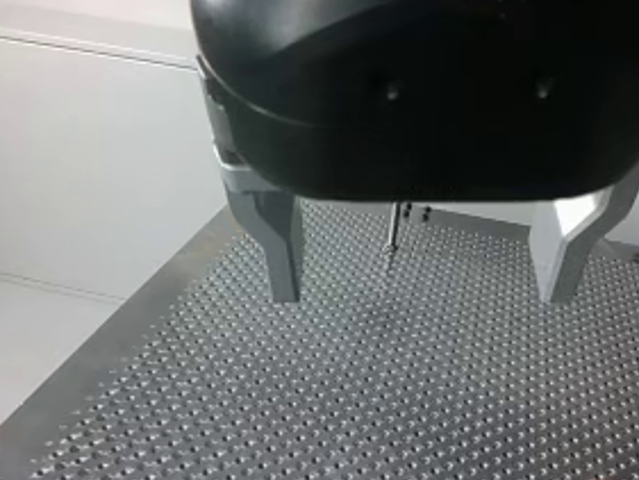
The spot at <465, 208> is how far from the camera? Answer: 107.7 cm
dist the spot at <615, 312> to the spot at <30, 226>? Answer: 159.6 cm
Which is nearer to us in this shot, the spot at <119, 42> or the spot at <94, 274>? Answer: The spot at <119, 42>
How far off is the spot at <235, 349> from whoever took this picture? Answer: 71.1 cm
